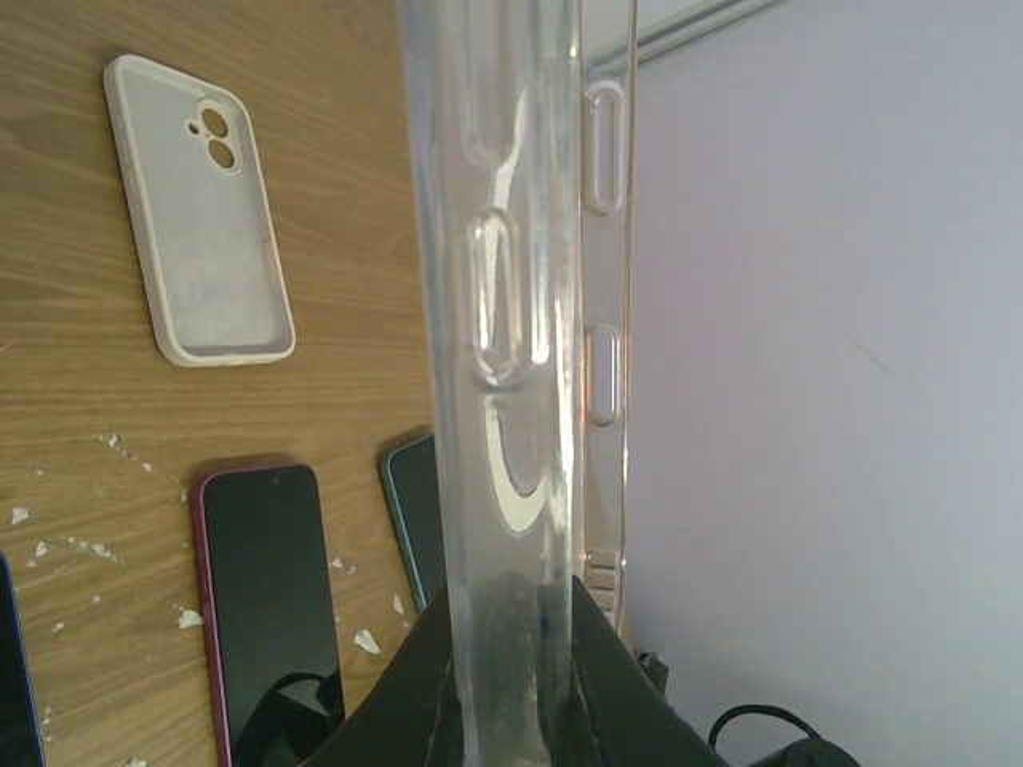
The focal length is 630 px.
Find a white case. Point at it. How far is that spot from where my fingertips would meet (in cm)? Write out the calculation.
Where the fingertips would meet: at (514, 615), depth ≈ 9.5 cm
White case: at (200, 214), depth ≈ 31.9 cm
Ahead = object depth − fingertip depth = 31.9 − 9.5 = 22.4 cm
Right of the fingertips ≈ -15.9 cm
Down from the fingertips ≈ -12.4 cm
Distance = √(ahead² + right² + down²) = √(22.4² + (-15.9)² + (-12.4)²) = 30.1 cm
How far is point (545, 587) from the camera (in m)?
0.084
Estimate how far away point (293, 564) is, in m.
0.322
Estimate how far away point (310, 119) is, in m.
0.414
